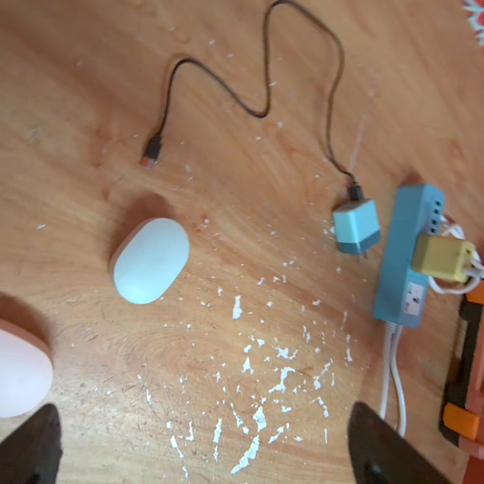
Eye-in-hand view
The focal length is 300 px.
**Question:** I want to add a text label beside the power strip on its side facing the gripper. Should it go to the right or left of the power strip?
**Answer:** Left

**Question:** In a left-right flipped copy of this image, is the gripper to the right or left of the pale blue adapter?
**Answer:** Right

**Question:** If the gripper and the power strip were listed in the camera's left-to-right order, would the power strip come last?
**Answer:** Yes

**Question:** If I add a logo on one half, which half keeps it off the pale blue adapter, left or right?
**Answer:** Left

